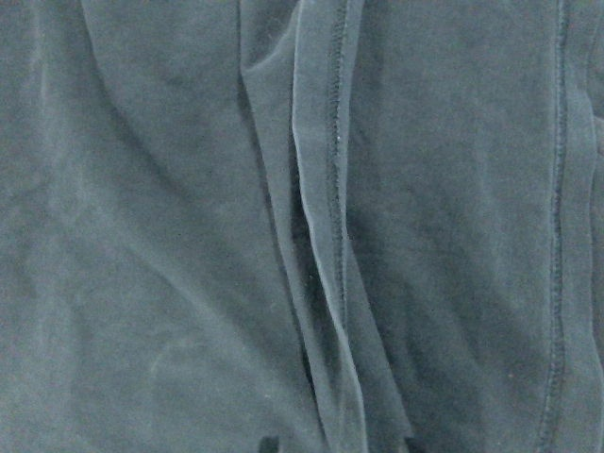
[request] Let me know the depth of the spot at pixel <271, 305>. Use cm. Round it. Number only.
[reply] 20
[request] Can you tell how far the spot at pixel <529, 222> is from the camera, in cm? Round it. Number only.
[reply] 19
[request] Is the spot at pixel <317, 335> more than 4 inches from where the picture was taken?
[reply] yes
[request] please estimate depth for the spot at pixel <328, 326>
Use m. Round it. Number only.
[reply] 0.20
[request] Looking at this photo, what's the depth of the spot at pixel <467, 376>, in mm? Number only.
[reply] 189
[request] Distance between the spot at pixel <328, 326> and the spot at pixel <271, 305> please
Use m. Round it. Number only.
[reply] 0.03
